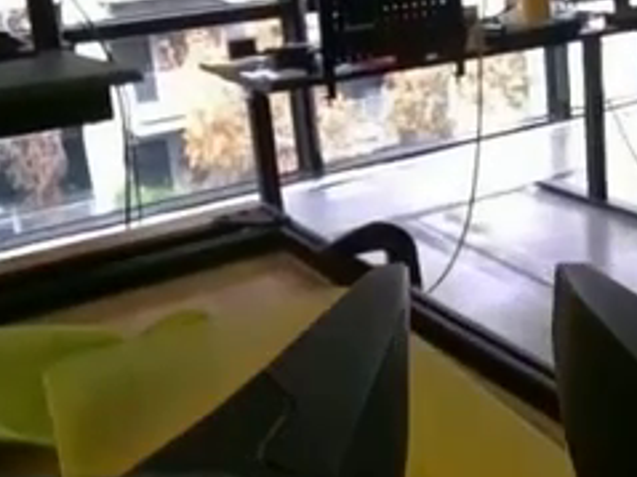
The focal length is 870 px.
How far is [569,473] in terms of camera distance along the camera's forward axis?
13.78 inches

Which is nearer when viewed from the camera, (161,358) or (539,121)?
(161,358)

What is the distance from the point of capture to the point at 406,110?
4573 mm

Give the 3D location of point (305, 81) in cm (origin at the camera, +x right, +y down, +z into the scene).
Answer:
(-3.7, -46.9, 256.6)

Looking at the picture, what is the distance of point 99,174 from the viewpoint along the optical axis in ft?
12.762

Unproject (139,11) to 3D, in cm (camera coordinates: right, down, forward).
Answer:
(-78.3, -100.2, 383.2)

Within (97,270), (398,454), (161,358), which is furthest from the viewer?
(97,270)

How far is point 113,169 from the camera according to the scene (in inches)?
154.00

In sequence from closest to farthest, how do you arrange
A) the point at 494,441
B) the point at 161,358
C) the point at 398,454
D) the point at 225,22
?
the point at 398,454 → the point at 494,441 → the point at 161,358 → the point at 225,22

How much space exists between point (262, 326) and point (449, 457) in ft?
0.503

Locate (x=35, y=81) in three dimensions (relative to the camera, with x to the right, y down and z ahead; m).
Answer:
(-0.362, -0.204, 1.138)

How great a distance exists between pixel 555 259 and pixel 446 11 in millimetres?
1019

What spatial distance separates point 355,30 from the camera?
8.614 feet

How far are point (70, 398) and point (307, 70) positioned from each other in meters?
2.212

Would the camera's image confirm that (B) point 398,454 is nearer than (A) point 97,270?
Yes

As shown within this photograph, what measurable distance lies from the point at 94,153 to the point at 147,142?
0.233 metres

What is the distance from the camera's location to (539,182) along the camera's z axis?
398.4 cm

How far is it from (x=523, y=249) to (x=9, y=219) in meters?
2.140

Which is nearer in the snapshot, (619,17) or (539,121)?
(619,17)

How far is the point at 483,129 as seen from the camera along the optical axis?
4814 mm

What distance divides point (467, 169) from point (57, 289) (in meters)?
3.782

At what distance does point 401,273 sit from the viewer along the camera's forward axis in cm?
10.6

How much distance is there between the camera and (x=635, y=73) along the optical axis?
5208 millimetres
